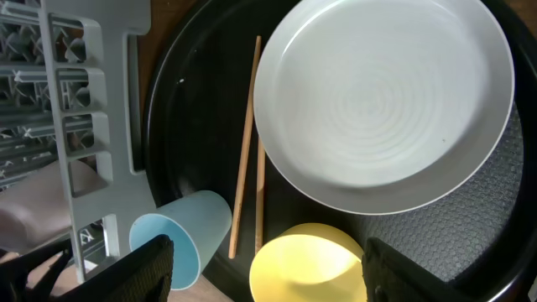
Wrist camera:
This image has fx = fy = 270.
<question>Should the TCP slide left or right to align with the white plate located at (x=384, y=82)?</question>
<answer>Right</answer>
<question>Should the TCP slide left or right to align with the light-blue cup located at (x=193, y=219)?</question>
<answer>Left</answer>
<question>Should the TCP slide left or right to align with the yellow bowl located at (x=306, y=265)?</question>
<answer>Right</answer>
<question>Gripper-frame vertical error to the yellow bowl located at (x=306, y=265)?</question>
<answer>Down: 158mm</answer>
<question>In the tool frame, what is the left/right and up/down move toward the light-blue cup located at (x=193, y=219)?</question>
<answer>Left: 66mm and down: 86mm</answer>
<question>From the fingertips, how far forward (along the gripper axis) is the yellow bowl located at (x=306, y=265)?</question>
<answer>138mm</answer>
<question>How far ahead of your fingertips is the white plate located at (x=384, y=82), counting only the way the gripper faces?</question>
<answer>152mm</answer>
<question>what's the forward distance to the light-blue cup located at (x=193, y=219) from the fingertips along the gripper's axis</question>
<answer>123mm</answer>
